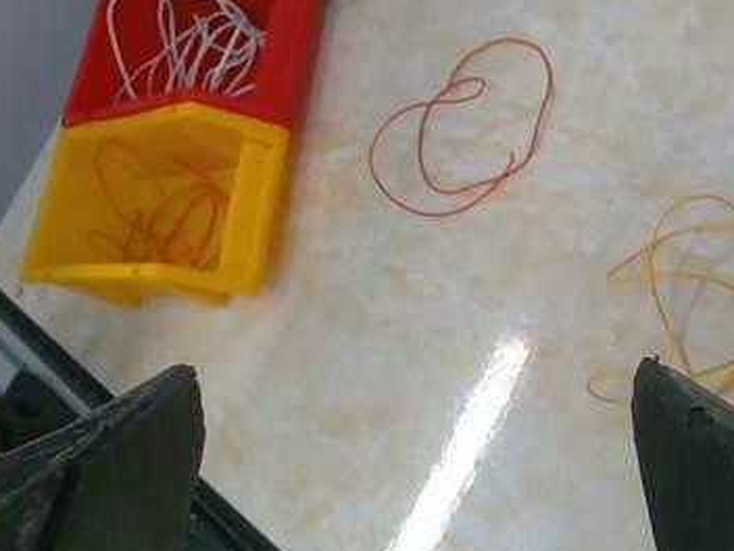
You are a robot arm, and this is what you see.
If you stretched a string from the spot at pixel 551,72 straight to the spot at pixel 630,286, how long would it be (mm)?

150 mm

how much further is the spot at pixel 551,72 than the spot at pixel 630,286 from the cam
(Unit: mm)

70 mm

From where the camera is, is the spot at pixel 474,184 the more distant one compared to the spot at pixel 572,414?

yep

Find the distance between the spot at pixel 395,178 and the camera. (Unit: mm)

534 mm

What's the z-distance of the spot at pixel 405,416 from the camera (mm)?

476 mm

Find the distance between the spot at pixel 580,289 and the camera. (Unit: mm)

437 mm

